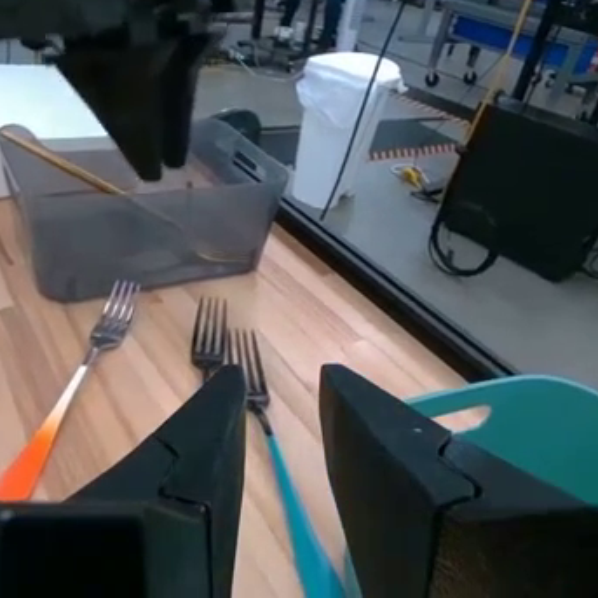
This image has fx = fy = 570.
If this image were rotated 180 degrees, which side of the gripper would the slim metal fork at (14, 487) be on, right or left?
right
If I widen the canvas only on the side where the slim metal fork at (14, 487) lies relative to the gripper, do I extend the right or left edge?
left
